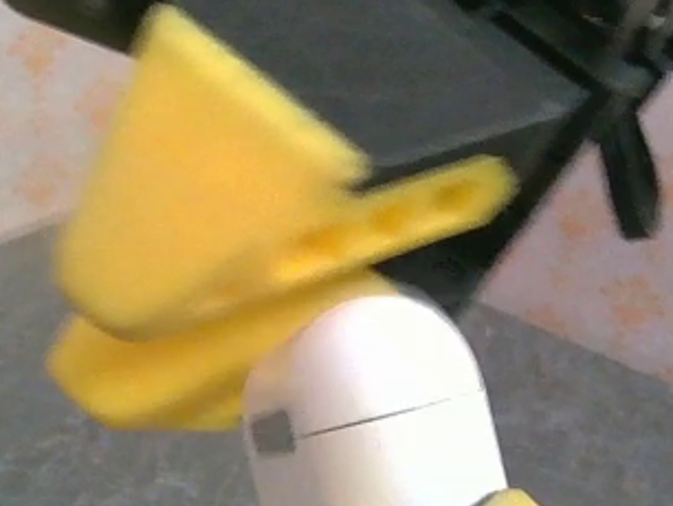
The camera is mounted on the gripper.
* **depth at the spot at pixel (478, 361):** 70.6 cm
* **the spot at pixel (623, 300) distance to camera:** 77.0 cm
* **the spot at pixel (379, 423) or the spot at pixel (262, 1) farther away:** the spot at pixel (262, 1)
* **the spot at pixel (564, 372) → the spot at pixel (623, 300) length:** 10.8 cm
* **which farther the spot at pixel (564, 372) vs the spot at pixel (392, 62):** the spot at pixel (564, 372)
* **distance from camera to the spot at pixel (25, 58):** 73.6 cm
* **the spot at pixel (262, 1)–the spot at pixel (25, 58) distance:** 68.3 cm
